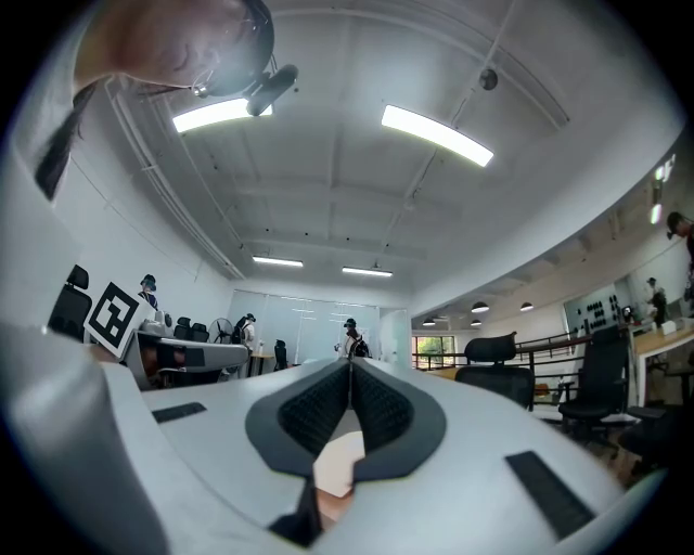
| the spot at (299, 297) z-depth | 4.66 m |
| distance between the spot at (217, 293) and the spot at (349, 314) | 3.88 m |
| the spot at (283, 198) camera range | 3.13 m |
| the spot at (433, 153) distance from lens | 2.03 m |
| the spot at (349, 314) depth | 4.66 m |
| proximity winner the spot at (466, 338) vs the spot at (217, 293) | the spot at (217, 293) |
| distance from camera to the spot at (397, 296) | 5.09 m |
